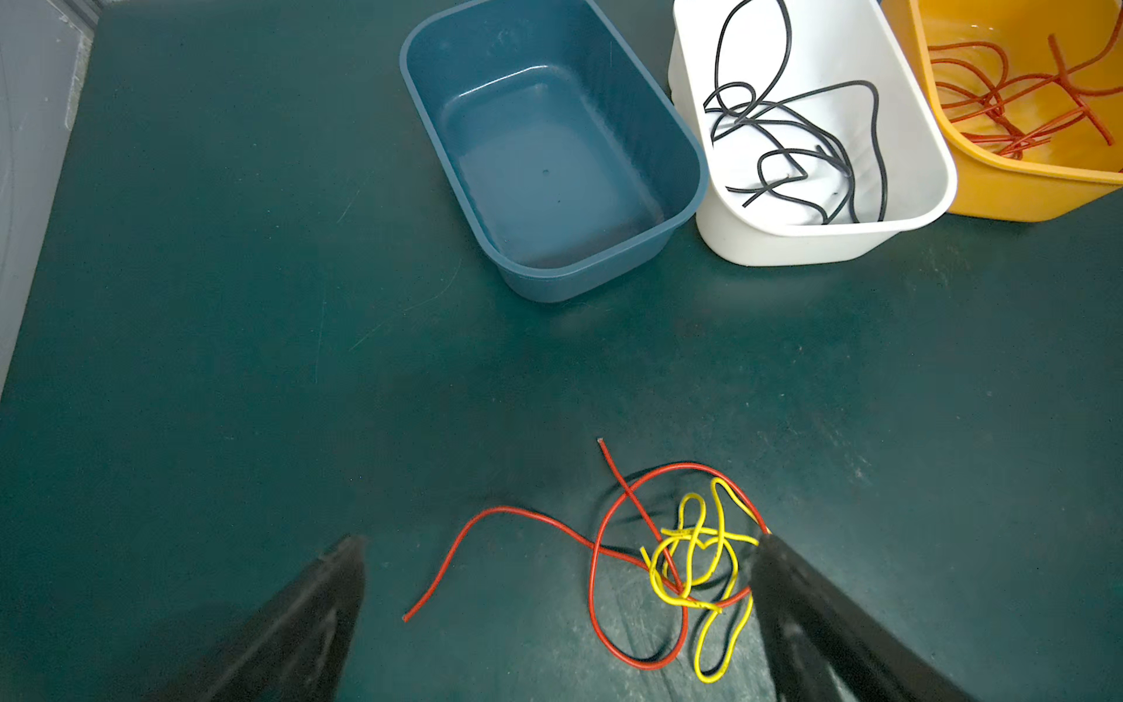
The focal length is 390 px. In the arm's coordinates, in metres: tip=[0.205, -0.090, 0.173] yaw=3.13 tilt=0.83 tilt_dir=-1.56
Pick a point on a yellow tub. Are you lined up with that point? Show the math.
Yellow tub: pixel (1000, 188)
Where the gripper would land, going straight down: (554, 522)
Gap right in the picture ~ 0.325 m
Gap up in the picture ~ 0.207 m
Picture right, in the arm's axes = (cos(yaw), sin(yaw)) = (cos(3.13), sin(3.13)) = (-1.000, 0.012)
Picture up, in the arm's axes = (-sin(yaw), cos(yaw)) = (-0.012, -1.000)
Move = gap right * picture right + gap up * picture up = 0.325 * (-1.000, 0.012) + 0.207 * (-0.012, -1.000) = (-0.327, -0.203) m
New position = tip + move = (0.205, -0.090) + (-0.327, -0.203) = (-0.122, -0.293) m
Distance to move = sqrt((-0.327)**2 + (-0.203)**2) = 0.385 m
Lined up (within 0.02 m)? 0.385 >= 0.02, so no
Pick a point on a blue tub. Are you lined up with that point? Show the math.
Blue tub: pixel (567, 147)
Where the gripper would land, going straight down: (554, 522)
Gap right in the picture ~ 0.014 m
Gap up in the picture ~ 0.284 m
Picture right, in the arm's axes = (cos(yaw), sin(yaw)) = (cos(3.13), sin(3.13)) = (-1.000, 0.012)
Picture up, in the arm's axes = (-sin(yaw), cos(yaw)) = (-0.012, -1.000)
Move = gap right * picture right + gap up * picture up = 0.014 * (-1.000, 0.012) + 0.284 * (-0.012, -1.000) = (-0.017, -0.284) m
New position = tip + move = (0.205, -0.090) + (-0.017, -0.284) = (0.188, -0.374) m
Distance to move = sqrt((-0.017)**2 + (-0.284)**2) = 0.285 m
Lined up (within 0.02 m)? 0.285 >= 0.02, so no
